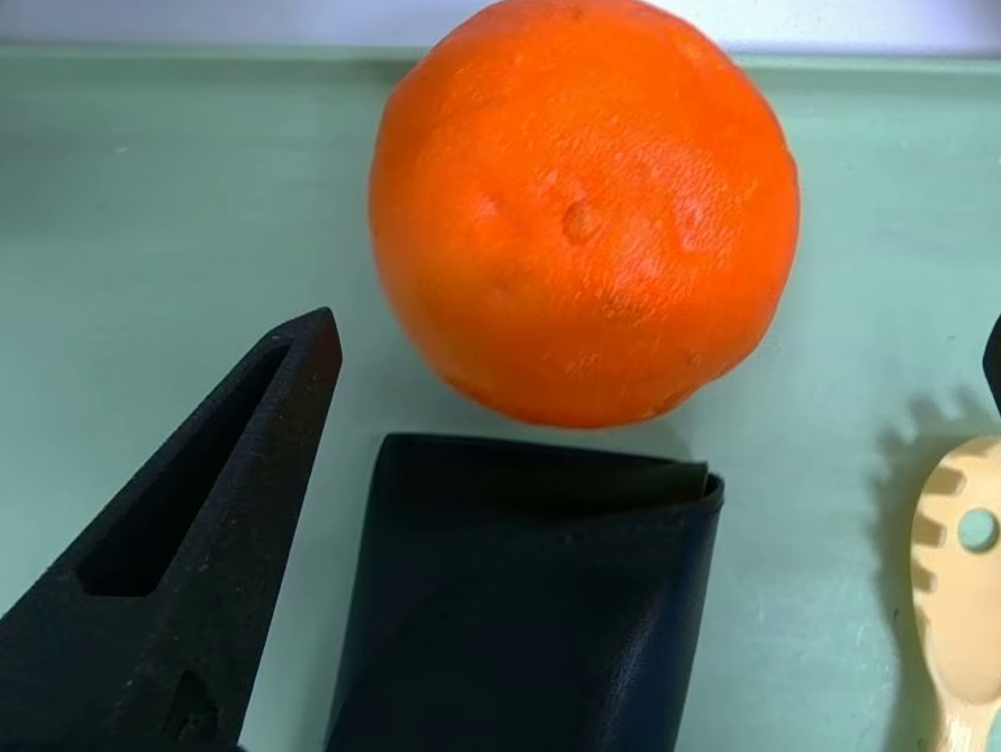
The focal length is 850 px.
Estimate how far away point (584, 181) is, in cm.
11.4
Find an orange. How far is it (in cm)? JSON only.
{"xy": [587, 181], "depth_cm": 11.4}
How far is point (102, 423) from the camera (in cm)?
19.1
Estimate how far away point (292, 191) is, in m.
0.19
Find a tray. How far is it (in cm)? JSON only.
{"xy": [47, 217], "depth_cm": 19.0}
